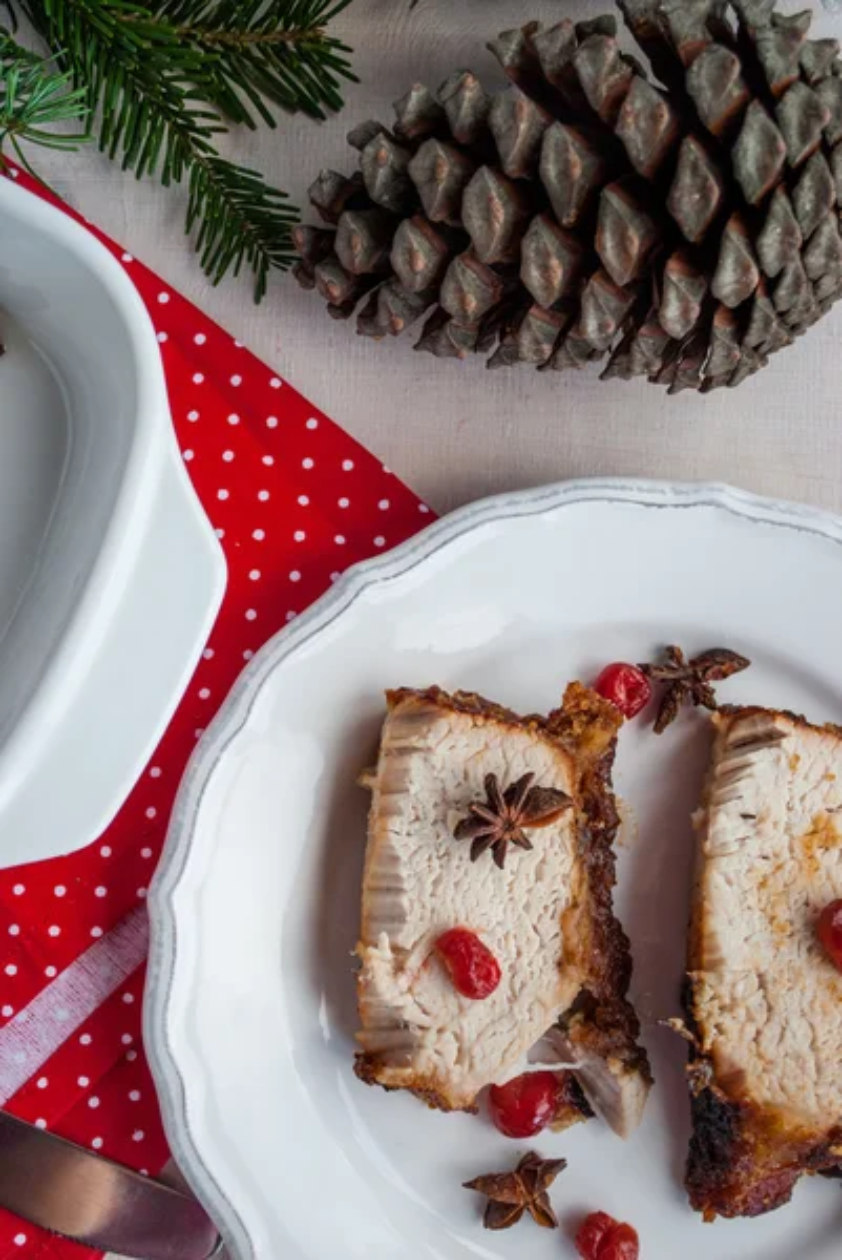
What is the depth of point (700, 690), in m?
0.478
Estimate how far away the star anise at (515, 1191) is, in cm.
47.0
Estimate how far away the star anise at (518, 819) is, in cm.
45.2
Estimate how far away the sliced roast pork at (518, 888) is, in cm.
46.1
